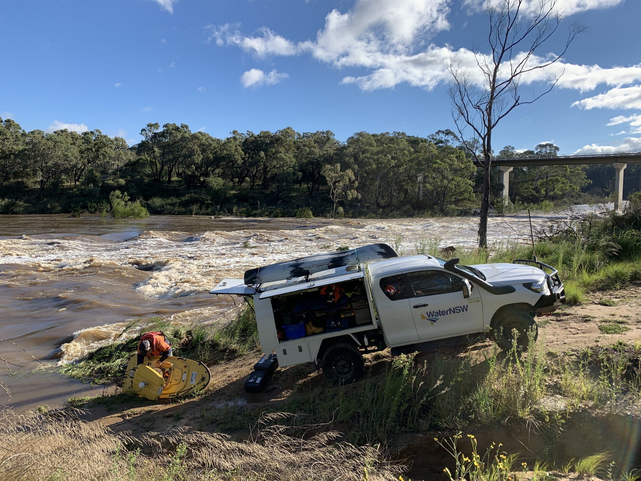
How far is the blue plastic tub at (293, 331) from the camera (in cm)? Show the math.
Opposite edges: (285, 333), (305, 329)
Actual size ≈ 33.6 cm
Size in the image = √((305 − 285)² + (333 − 329)²) = 20 px
Focal length ≈ 400 px
Distance = focal length × actual size ÷ size in the image = 400 × 33.6 ÷ 20 = 672.0 cm
